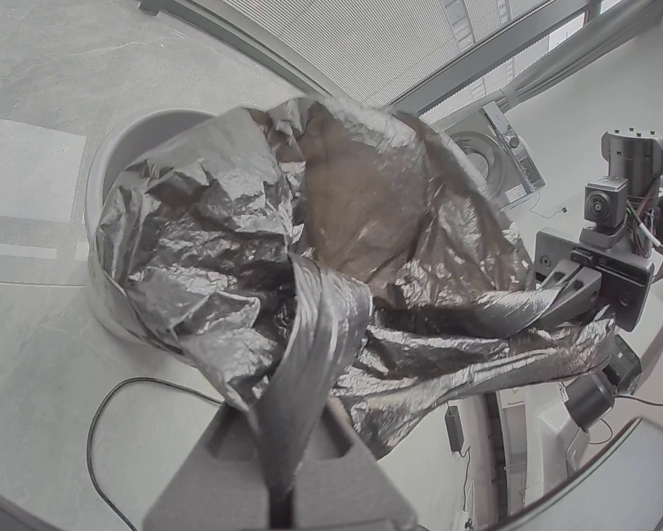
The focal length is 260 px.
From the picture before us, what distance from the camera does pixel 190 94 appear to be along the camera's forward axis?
0.458 meters

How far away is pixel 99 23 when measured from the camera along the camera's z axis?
267mm

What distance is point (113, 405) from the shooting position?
0.238m

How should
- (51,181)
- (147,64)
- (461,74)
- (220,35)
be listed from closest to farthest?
(51,181) → (147,64) → (220,35) → (461,74)

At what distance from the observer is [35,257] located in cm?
19.1

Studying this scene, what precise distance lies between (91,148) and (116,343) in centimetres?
29.9

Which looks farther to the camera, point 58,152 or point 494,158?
point 494,158

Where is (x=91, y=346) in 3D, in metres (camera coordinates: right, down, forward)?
(-0.282, 0.115, 0.235)

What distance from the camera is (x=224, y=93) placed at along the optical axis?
1.803 ft

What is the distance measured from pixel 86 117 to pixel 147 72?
0.667 feet

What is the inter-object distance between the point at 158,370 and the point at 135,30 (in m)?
0.740

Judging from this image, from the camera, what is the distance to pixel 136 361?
0.278 metres

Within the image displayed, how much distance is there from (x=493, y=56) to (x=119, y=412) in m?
1.894

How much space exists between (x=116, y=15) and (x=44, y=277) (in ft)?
2.121

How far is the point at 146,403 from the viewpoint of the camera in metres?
0.272

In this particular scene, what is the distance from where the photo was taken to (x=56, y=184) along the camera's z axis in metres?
0.220

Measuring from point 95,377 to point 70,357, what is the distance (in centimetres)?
3.9

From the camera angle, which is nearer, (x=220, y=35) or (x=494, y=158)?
(x=220, y=35)

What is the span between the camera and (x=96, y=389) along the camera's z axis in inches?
8.90

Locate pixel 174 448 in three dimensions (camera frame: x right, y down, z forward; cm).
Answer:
(-19.4, 25.9, 28.2)

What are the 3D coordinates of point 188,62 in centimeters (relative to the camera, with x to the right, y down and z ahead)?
(-34.5, -51.0, 46.9)

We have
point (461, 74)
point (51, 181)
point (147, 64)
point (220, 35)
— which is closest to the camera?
point (51, 181)

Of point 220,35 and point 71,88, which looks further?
point 220,35
